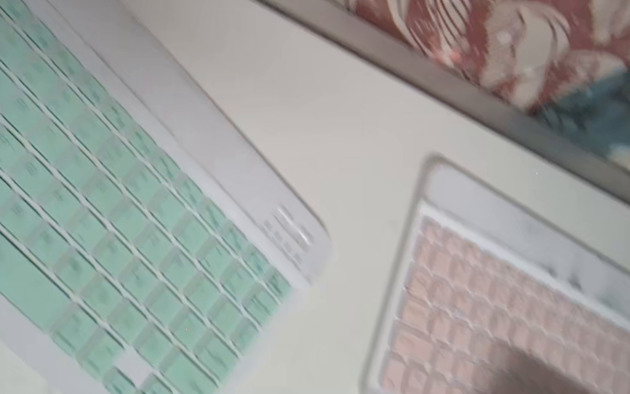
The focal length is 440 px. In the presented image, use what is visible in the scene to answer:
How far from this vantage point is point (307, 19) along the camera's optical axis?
293 mm

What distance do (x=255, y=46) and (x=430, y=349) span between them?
0.645ft

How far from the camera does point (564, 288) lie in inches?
14.01

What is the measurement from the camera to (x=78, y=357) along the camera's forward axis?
180 millimetres

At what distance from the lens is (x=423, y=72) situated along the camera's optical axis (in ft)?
1.116

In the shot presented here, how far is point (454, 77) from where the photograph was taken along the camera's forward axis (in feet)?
1.172

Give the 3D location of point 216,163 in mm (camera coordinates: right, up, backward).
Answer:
(-52, 16, -227)

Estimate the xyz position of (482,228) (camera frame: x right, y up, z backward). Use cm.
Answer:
(10.1, -2.0, -32.2)

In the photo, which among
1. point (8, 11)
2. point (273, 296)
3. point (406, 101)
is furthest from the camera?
point (406, 101)

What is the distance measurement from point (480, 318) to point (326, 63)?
0.178 metres

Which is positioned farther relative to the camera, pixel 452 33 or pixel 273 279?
pixel 452 33

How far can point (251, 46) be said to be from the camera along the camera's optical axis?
247 mm

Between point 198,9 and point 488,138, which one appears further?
point 488,138

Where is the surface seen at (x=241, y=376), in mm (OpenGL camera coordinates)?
(-39, -88, -224)

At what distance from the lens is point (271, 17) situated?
25.6 centimetres

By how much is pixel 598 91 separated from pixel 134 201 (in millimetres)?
320

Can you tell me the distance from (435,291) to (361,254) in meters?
0.055

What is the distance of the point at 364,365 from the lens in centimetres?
26.6

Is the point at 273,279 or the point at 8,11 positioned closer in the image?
the point at 8,11

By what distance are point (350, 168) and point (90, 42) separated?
0.517ft

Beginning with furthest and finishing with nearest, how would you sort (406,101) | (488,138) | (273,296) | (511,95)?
1. (511,95)
2. (488,138)
3. (406,101)
4. (273,296)

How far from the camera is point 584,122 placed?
1.301 ft

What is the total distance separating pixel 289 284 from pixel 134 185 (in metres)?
0.098
